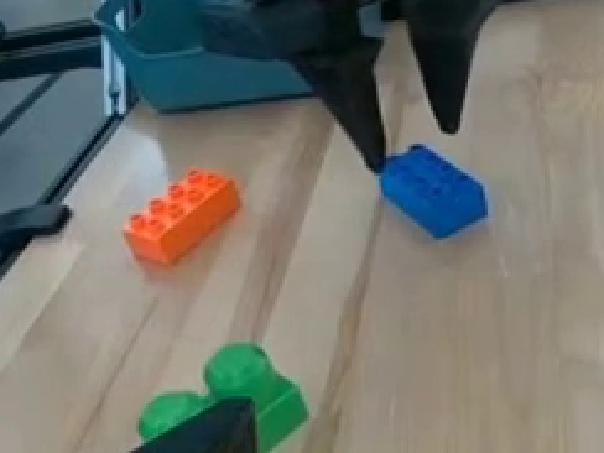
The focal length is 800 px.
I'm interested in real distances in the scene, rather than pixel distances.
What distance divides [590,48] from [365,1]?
250mm

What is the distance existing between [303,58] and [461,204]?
0.11 meters

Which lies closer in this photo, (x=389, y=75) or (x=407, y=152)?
(x=407, y=152)

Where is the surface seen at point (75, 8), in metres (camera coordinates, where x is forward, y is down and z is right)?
(3.117, -0.779, -0.798)

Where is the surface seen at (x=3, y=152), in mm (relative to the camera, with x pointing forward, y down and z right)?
(2843, -237, -967)

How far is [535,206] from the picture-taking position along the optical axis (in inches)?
16.01

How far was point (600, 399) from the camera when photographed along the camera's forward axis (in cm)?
29.1

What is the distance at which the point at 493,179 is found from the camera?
43.9 centimetres

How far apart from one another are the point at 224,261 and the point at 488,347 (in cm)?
16.6

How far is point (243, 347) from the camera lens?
323mm

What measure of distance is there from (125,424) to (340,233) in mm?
148

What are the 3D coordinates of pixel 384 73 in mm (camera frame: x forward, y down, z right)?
(591, -111, 63)

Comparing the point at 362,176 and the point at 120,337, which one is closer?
the point at 120,337

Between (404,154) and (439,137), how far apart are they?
0.06m

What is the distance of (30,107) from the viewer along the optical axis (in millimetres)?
3117

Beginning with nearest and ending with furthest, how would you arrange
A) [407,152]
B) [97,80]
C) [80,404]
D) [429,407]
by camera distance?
[429,407] → [80,404] → [407,152] → [97,80]

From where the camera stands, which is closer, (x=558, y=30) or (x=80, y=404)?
(x=80, y=404)

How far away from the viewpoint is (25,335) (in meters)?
0.43

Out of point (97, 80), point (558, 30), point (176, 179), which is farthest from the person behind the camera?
point (97, 80)

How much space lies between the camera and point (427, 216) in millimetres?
409

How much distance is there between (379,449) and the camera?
0.997ft

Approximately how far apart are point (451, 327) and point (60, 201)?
1.001ft

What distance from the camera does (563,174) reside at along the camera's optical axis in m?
0.42
